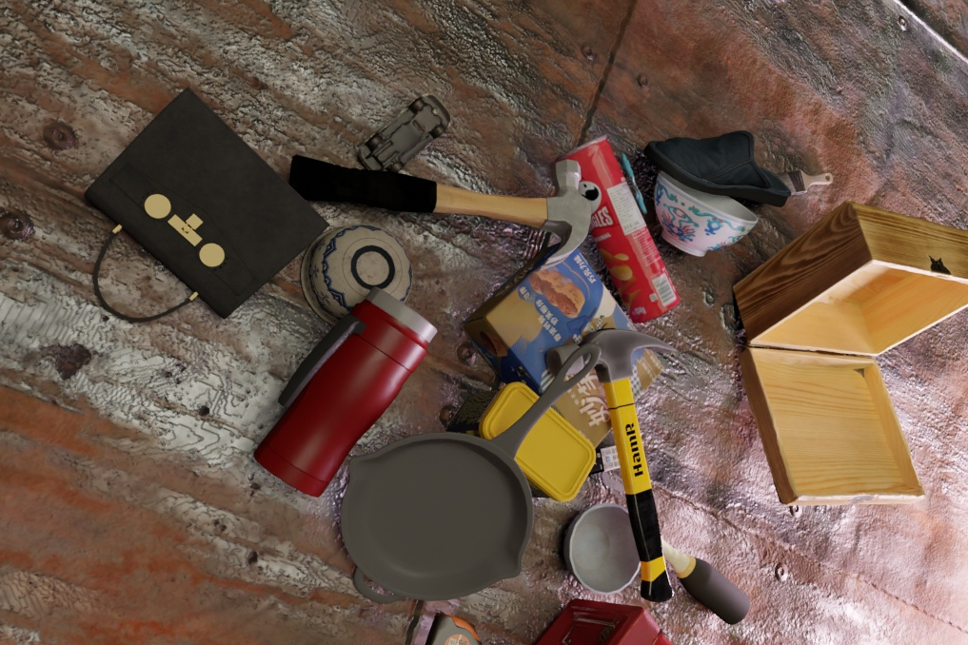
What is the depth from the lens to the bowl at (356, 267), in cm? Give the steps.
Edges: (299, 273), (412, 273)
Physical size parallel to the image plane ~ 11.8 cm
Size in pixels = 412 - 299 = 113 px
Focal length ~ 870 px
Depth = focal length * physical size / size in pixels = 870 * 11.8 / 113 = 90.8 cm
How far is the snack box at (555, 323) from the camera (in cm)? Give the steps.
Edges: (490, 298), (599, 443)
Physical size parallel to the image plane ~ 21.6 cm
Size in pixels = sqrt((599 - 490)**2 + (443 - 298)**2) = 181 px
Depth = focal length * physical size / size in pixels = 870 * 21.6 / 181 = 103.8 cm
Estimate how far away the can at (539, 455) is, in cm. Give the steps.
Edges: (469, 395), (584, 483)
Physical size parallel to the image plane ~ 15.9 cm
Size in pixels = sqrt((584 - 469)**2 + (483 - 395)**2) = 145 px
Depth = focal length * physical size / size in pixels = 870 * 15.9 / 145 = 95.4 cm
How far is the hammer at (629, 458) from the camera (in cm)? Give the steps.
Edges: (594, 332), (669, 600)
Physical size parallel to the image plane ~ 32.3 cm
Size in pixels = sqrt((669 - 594)**2 + (600 - 332)**2) = 278 px
Depth = focal length * physical size / size in pixels = 870 * 32.3 / 278 = 101.1 cm
